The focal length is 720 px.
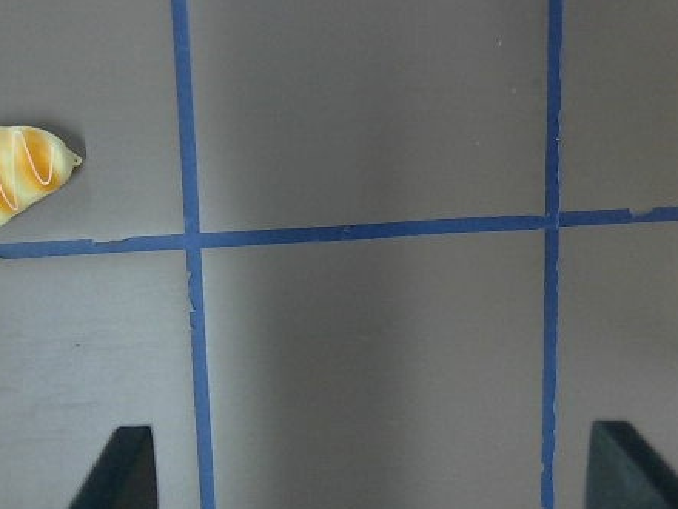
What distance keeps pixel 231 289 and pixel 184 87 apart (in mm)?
133

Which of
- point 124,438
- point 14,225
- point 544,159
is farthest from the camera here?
point 544,159

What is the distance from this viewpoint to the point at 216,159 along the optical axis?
0.46 meters

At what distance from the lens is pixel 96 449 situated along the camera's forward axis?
481 mm

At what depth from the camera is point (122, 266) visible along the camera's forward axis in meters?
0.47

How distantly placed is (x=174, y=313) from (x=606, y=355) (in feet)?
0.98

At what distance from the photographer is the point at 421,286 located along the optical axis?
48.8 cm

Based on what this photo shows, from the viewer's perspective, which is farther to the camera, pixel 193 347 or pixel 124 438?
pixel 193 347

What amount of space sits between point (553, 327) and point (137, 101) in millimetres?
316

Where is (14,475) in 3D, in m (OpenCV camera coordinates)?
(-0.219, 0.149, 0.478)

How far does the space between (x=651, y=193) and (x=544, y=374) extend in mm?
142

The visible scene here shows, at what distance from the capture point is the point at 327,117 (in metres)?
0.47

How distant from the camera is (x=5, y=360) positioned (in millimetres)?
467

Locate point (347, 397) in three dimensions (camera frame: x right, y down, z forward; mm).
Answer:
(6, 98, 494)

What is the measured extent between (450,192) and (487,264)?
56mm

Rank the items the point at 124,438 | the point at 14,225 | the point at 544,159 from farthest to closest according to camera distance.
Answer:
the point at 544,159 → the point at 14,225 → the point at 124,438

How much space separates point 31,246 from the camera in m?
0.46

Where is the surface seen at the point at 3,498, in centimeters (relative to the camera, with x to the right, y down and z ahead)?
(-22.7, 16.6, 47.9)

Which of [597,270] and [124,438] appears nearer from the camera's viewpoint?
[124,438]

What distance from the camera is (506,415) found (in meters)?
0.51

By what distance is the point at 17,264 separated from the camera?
0.46 m

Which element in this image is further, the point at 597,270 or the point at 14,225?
the point at 597,270

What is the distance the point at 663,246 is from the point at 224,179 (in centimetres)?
30.2
